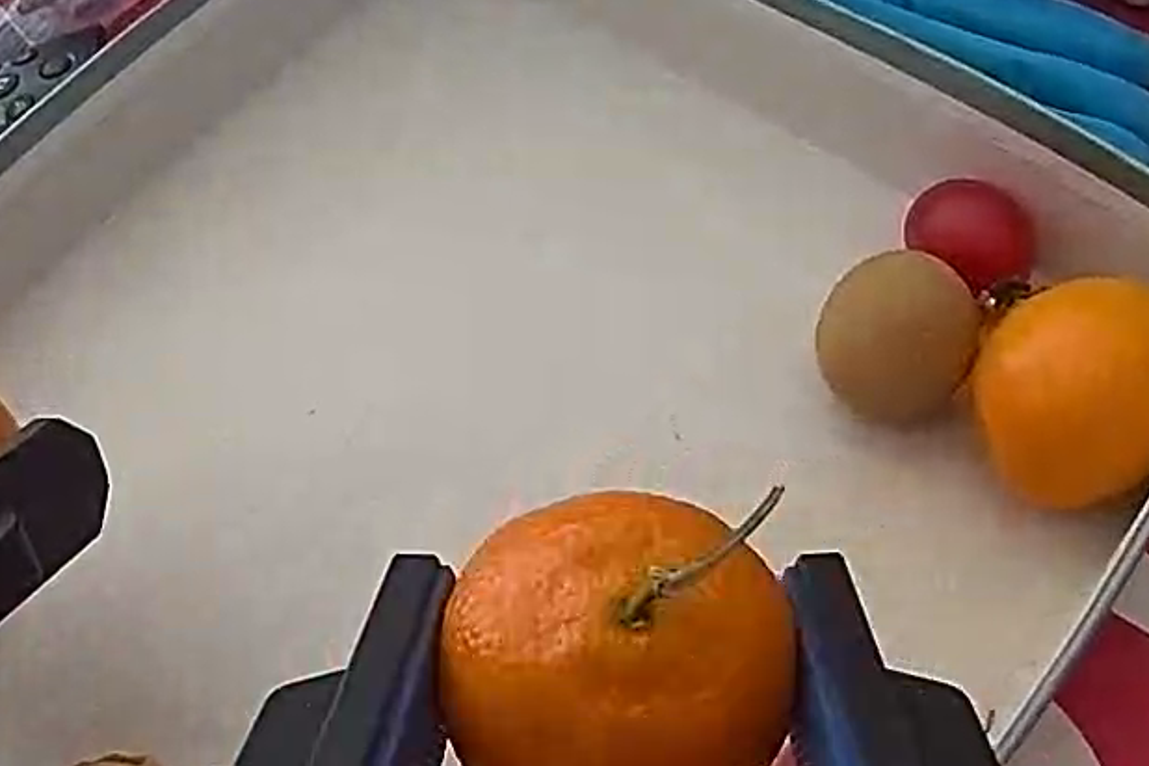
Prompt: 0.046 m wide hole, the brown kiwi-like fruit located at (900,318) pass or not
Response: Yes

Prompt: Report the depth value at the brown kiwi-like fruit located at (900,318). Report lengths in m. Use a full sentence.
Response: The brown kiwi-like fruit located at (900,318) has a depth from the camera of 0.169 m.

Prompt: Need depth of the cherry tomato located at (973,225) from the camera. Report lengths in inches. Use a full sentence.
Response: The camera is separated from the cherry tomato located at (973,225) by 7.3 in.

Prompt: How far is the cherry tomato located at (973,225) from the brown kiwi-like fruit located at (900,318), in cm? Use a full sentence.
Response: The distance of the cherry tomato located at (973,225) from the brown kiwi-like fruit located at (900,318) is about 2.8 cm.

